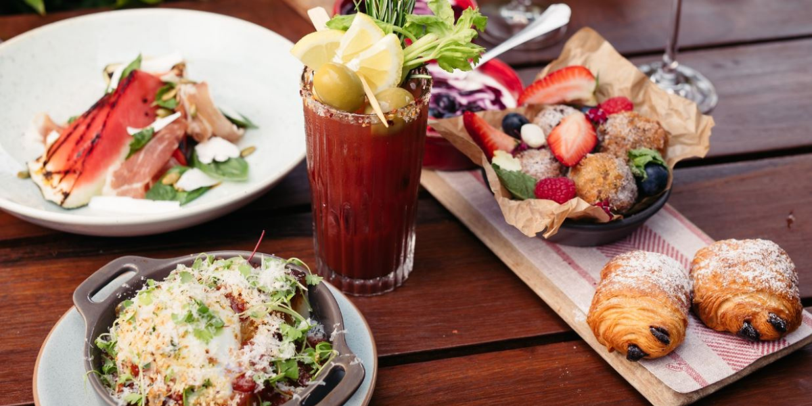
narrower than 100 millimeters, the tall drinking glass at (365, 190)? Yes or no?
Yes.
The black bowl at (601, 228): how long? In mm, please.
About 140 millimeters.
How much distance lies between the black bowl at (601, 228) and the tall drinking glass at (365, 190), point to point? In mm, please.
About 189 millimeters.
